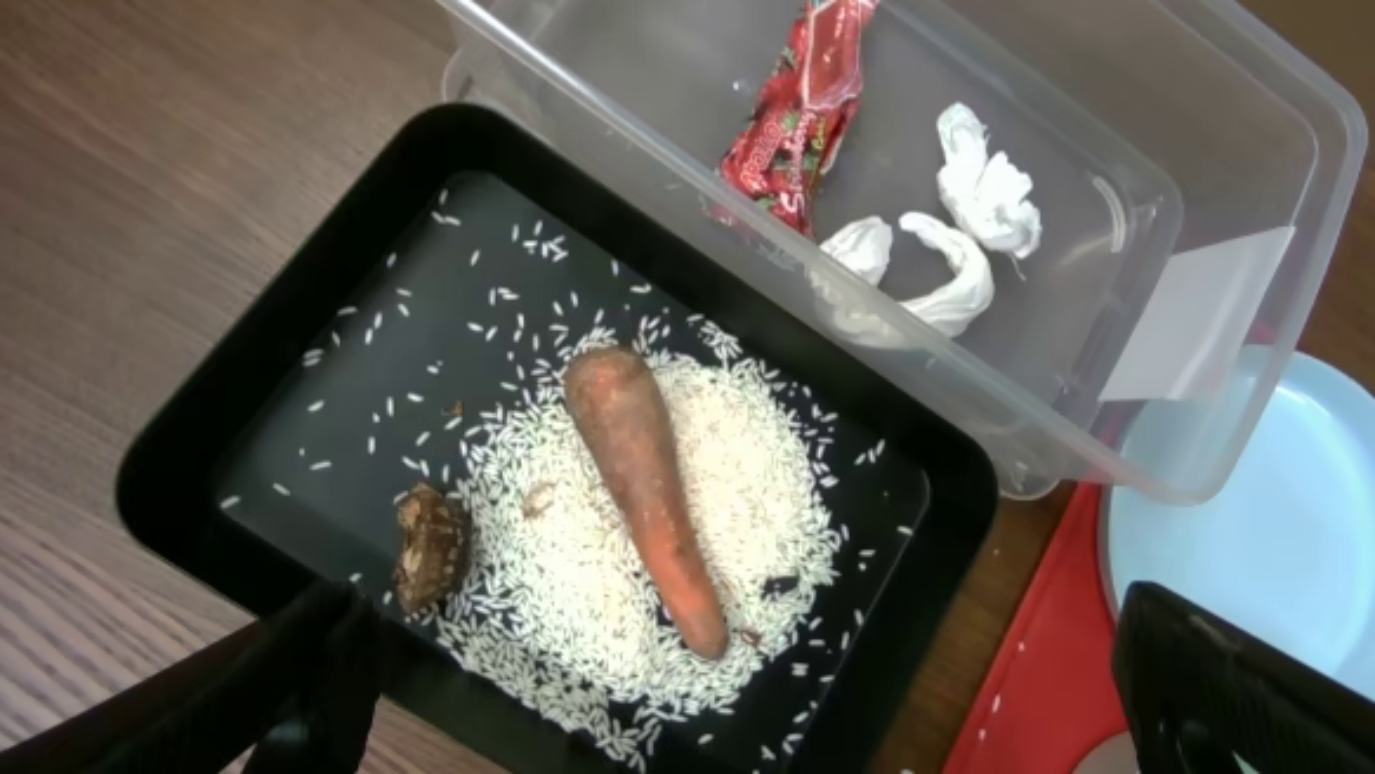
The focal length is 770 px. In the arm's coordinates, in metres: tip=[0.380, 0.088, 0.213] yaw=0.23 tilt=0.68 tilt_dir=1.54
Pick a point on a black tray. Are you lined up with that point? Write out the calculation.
Black tray: at (229, 397)
Going straight down, the gripper lands at: (635, 544)
Gap right in the picture ≈ -0.147 m
Gap up in the picture ≈ 0.051 m
Picture right, in the arm's axes = (cos(yaw), sin(yaw)) = (cos(0.23), sin(0.23)) = (0.974, 0.228)
Picture up, in the arm's axes = (-sin(yaw), cos(yaw)) = (-0.228, 0.974)
Move = gap right * picture right + gap up * picture up = -0.147 * (0.974, 0.228) + 0.051 * (-0.228, 0.974) = (-0.155, 0.016) m
New position = tip + move = (0.380, 0.088) + (-0.155, 0.016) = (0.225, 0.104) m
Distance to move = sqrt((-0.155)^2 + 0.016^2) = 0.156 m
Lined up (within 0.02 m)? 0.156 >= 0.02, so no
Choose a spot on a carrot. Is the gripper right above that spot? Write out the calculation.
Carrot: at (642, 492)
Going straight down, the gripper lands at: (635, 544)
Gap right in the picture ≈ 0.001 m
Gap up in the picture ≈ 0.019 m
Picture right, in the arm's axes = (cos(yaw), sin(yaw)) = (cos(0.23), sin(0.23)) = (0.974, 0.228)
Picture up, in the arm's axes = (-sin(yaw), cos(yaw)) = (-0.228, 0.974)
Move = gap right * picture right + gap up * picture up = 0.001 * (0.974, 0.228) + 0.019 * (-0.228, 0.974) = (-0.003, 0.019) m
New position = tip + move = (0.380, 0.088) + (-0.003, 0.019) = (0.377, 0.107) m
Distance to move = sqrt((-0.003)^2 + 0.019^2) = 0.019 m
Lined up (within 0.02 m)? 0.019 < 0.02, so yes
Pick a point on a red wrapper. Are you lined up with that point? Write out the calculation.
Red wrapper: at (803, 90)
Going straight down, the gripper lands at: (635, 544)
Gap right in the picture ≈ 0.066 m
Gap up in the picture ≈ 0.193 m
Picture right, in the arm's axes = (cos(yaw), sin(yaw)) = (cos(0.23), sin(0.23)) = (0.974, 0.228)
Picture up, in the arm's axes = (-sin(yaw), cos(yaw)) = (-0.228, 0.974)
Move = gap right * picture right + gap up * picture up = 0.066 * (0.974, 0.228) + 0.193 * (-0.228, 0.974) = (0.020, 0.203) m
New position = tip + move = (0.380, 0.088) + (0.020, 0.203) = (0.400, 0.291) m
Distance to move = sqrt(0.020^2 + 0.203^2) = 0.204 m
Lined up (within 0.02 m)? 0.204 >= 0.02, so no
